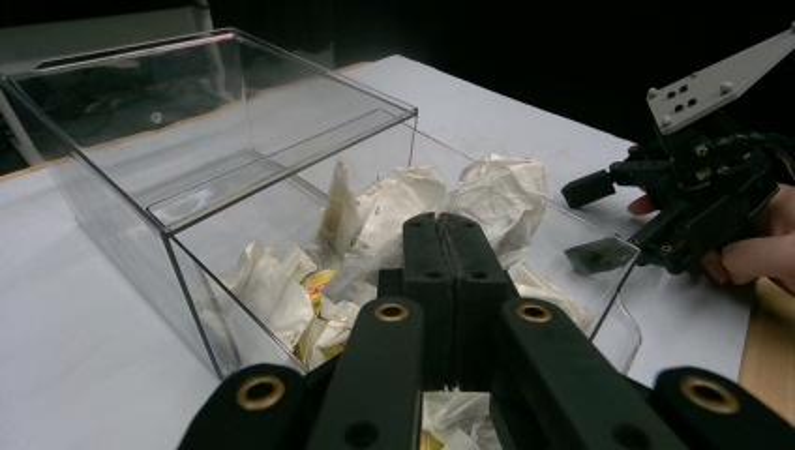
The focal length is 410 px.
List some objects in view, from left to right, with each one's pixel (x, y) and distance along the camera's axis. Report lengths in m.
clear plastic box: [175, 156]; 0.334 m
crumpled white paper: [270, 287]; 0.194 m
yellow wrapper: [315, 282]; 0.217 m
crumpled white paper: [329, 332]; 0.182 m
crumpled white paper: [340, 222]; 0.232 m
crumpled white paper: [458, 419]; 0.156 m
crumpled white paper: [529, 282]; 0.207 m

